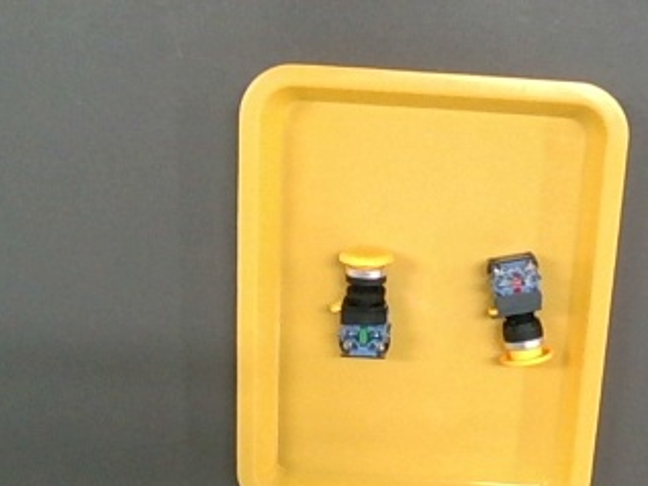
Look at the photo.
### Let me know whether the spot at (550,1) is farther from the camera than 52 inches. (Y/N)
N

### How much distance separates the camera from the spot at (45,272)? In inches, please.
24.7 inches

### Camera-to-spot at (446,233) range? In inches, please.
22.7 inches

### Guess how far the spot at (338,139) is from the lens. In inches, please.
22.7 inches

